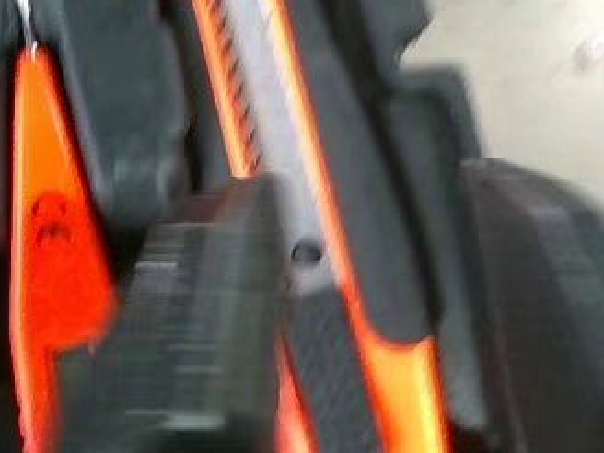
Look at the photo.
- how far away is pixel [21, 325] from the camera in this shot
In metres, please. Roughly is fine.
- 0.12 m
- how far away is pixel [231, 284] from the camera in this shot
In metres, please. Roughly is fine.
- 0.07 m
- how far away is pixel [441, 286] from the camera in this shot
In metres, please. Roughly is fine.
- 0.13 m
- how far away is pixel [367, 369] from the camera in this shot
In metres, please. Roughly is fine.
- 0.13 m
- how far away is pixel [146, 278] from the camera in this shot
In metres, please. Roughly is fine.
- 0.07 m
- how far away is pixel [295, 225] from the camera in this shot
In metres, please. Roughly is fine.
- 0.13 m
